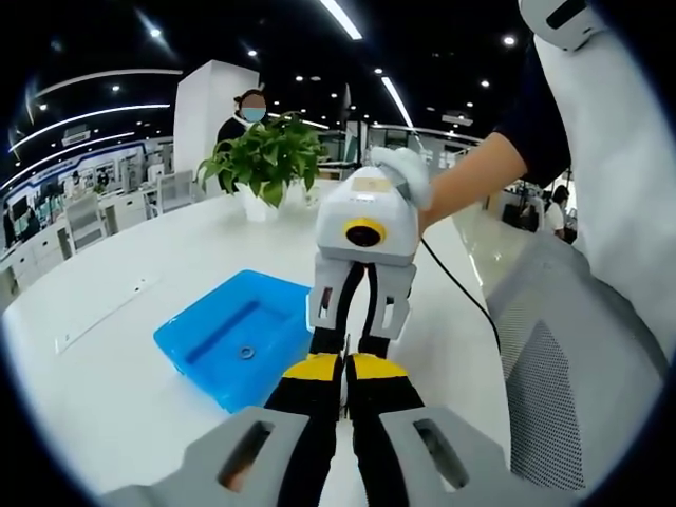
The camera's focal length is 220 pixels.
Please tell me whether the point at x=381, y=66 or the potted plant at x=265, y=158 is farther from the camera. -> Farther: the point at x=381, y=66
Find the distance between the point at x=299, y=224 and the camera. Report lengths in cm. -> Its depth is about 65.5 cm.
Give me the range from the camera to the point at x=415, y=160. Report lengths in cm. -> I'd estimate 14.0 cm.
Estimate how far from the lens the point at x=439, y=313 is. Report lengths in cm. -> Somewhere near 30.6 cm.
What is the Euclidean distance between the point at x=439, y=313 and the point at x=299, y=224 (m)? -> My estimate is 0.479 m.
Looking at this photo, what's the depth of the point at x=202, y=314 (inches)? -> Depth: 8.7 in.
